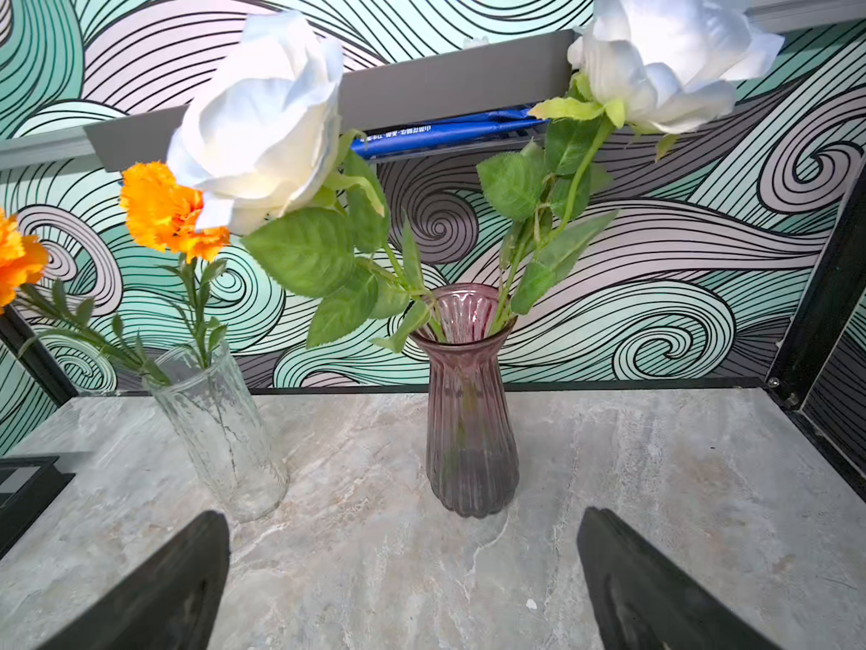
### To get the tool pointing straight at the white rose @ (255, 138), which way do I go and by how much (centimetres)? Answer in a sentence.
To point right at the white rose @ (255, 138), I need to shift 5.5 centimetres to the left and 8.4 centimetres up.

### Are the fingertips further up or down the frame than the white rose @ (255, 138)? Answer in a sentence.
The fingertips are further down in the frame.

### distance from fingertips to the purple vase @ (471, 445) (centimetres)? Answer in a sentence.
From the end effector fingertips to the purple vase it is 26.5 centimetres.

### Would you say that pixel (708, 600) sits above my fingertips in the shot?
No.

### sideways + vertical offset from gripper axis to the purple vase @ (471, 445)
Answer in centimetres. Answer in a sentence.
The in-plane displacement from the gripper axis to the purple vase @ (471, 445) amounts to 6.7 centimetres to the right and 16.4 centimetres down.

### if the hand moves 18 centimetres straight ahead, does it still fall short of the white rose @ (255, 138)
No.

